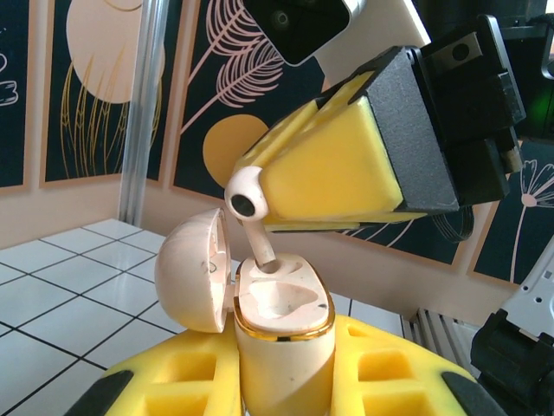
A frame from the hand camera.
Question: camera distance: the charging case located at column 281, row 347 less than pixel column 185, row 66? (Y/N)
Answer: Y

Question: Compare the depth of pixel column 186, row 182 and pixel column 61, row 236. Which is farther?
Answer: pixel column 186, row 182

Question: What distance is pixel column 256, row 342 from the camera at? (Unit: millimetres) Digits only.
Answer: 66

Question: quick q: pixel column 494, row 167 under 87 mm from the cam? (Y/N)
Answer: N

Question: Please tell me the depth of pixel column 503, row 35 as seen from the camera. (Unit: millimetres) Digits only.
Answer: 175

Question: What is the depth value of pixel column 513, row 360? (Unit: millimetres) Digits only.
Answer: 373

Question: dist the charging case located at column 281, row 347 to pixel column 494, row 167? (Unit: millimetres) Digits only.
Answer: 108

